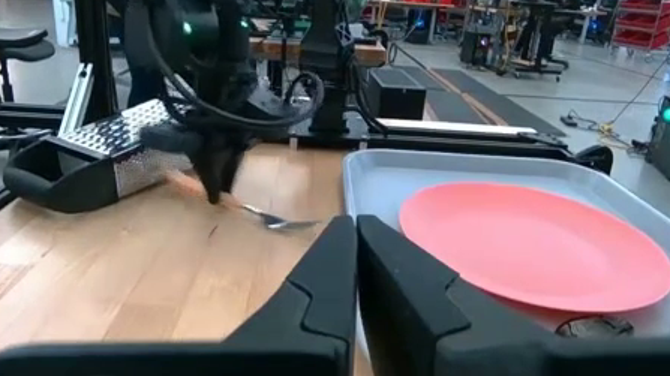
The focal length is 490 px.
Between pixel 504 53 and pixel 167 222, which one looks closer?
pixel 167 222

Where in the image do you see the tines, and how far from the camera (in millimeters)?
(282, 220), 533 millimeters

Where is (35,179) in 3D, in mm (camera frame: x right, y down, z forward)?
(-316, -9, 498)

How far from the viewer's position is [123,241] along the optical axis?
467 millimetres

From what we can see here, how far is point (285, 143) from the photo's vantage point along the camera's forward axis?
79.1cm

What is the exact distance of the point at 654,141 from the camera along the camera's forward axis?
11.969 ft

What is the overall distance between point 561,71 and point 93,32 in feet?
17.923

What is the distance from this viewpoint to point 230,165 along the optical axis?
0.509 meters

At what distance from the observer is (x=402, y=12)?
5462 millimetres

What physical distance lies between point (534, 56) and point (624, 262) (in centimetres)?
542.7

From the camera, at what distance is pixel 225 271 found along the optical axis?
432 mm

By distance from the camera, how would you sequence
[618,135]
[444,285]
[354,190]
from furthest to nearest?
[618,135]
[354,190]
[444,285]

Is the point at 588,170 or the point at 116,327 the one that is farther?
the point at 588,170

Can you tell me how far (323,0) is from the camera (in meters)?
0.671

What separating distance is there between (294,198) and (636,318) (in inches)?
14.20

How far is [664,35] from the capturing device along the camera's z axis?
4.996 metres

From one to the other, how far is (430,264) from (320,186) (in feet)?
1.816

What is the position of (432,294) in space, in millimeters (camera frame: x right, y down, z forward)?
(14, 15, 71)
